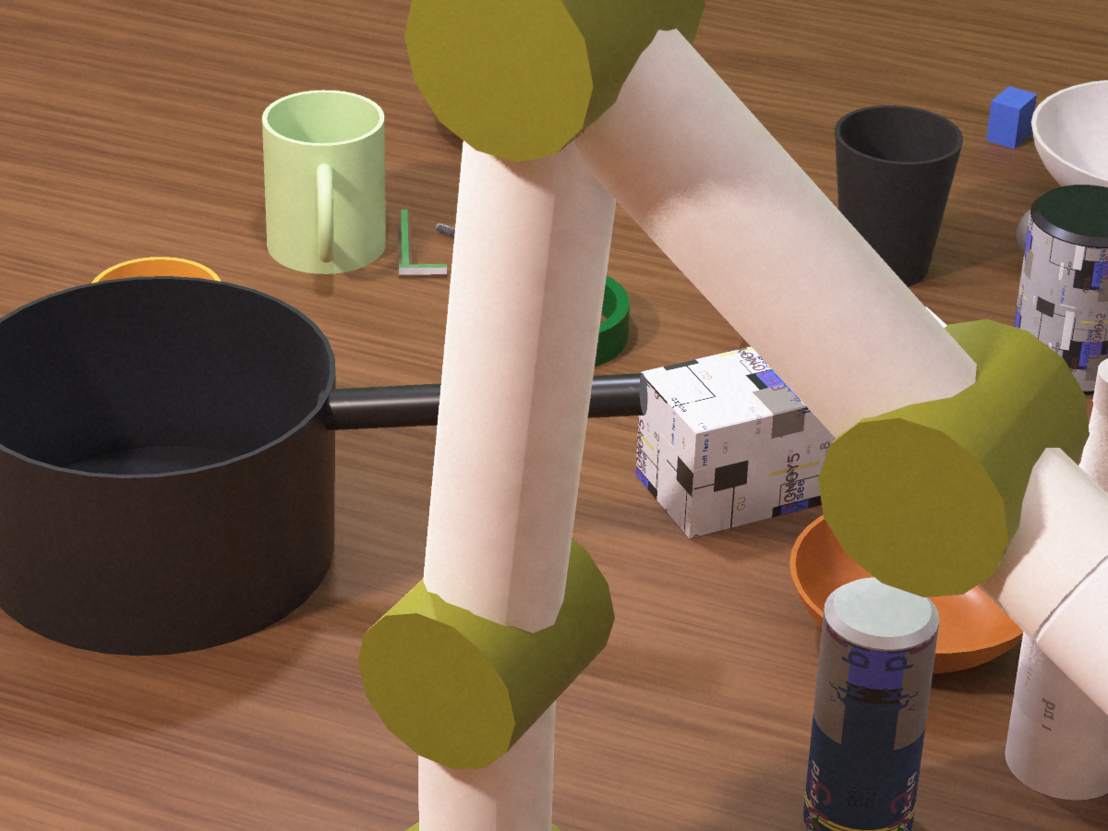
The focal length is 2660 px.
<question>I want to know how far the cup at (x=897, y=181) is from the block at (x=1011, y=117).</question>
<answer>0.25 m.</answer>
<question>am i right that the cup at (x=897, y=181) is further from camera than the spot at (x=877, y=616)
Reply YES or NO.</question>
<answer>YES.</answer>
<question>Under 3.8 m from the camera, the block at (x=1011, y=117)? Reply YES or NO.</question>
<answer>YES.</answer>
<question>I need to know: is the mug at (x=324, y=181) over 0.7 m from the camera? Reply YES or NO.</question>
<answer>YES.</answer>
